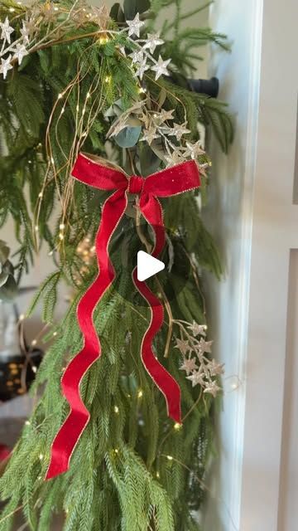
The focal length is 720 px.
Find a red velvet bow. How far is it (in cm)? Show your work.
Pixel: (105, 278)
Edges: (65, 470), (140, 178)
Span in pixels = √((140 − 65)² + (470 − 178)²) = 301 px
Physical span ≈ 44.7 cm
Depth = focal length × physical span / span in pixels = 720 × 44.7 / 301 = 106.9 cm
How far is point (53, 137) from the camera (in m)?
1.227
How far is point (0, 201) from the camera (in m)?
1.341
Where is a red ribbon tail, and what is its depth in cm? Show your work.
Pixel: (90, 342)
Edges: (58, 474), (117, 190)
Span in pixels = √((117 − 58)² + (474 − 190)²) = 290 px
Physical span ≈ 43.0 cm
Depth = focal length × physical span / span in pixels = 720 × 43.0 / 290 = 106.8 cm
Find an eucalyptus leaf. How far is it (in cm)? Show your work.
Pixel: (148, 161)
Edges: (146, 144), (150, 174)
Span in pixels = √((150 − 146)² + (174 − 144)²) = 30 px
Physical span ≈ 4.9 cm
Depth = focal length × physical span / span in pixels = 720 × 4.9 / 30 = 117.6 cm
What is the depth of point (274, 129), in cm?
121.8
